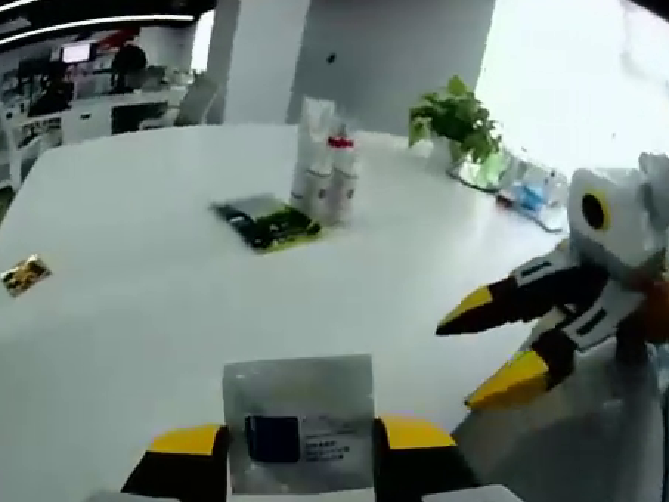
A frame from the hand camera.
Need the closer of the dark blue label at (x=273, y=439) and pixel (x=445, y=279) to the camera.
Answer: Going with the dark blue label at (x=273, y=439).
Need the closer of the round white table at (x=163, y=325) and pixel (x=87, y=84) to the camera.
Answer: Going with the round white table at (x=163, y=325).
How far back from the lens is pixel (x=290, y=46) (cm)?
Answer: That's 253.2 centimeters.
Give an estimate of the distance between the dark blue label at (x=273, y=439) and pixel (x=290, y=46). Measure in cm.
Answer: About 319.6 centimeters apart.
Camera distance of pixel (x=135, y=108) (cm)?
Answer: Depth: 205.8 centimeters.
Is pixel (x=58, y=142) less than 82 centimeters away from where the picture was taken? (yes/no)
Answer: no
